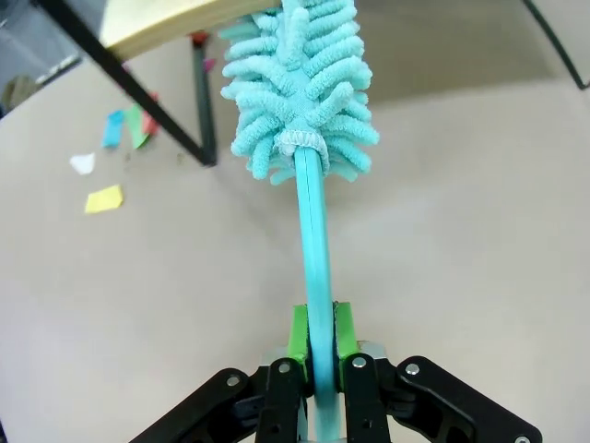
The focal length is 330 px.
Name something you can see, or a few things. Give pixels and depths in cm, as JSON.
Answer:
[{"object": "teal duster", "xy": [300, 92], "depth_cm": 12.2}]

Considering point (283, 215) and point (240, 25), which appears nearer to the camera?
point (240, 25)

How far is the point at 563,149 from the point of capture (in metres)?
0.243

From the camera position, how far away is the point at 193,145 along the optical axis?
0.234 meters

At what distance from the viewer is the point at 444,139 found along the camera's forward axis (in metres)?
0.258

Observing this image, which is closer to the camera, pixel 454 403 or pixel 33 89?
pixel 454 403

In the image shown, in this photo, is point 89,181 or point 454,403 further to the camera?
point 89,181

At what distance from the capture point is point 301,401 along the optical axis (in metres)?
0.090

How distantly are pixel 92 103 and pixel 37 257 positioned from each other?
182 millimetres

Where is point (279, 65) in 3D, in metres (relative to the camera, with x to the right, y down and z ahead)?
(-0.007, -0.063, 0.120)

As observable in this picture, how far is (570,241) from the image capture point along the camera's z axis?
22.9 centimetres

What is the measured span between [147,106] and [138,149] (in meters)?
0.138

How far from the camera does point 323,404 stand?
118 mm

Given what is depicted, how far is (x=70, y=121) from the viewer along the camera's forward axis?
1.023ft

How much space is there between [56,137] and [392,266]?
386 mm

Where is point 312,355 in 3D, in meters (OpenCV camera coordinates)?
(0.005, 0.048, 0.119)

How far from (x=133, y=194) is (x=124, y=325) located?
0.391 feet

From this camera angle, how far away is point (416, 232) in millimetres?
248
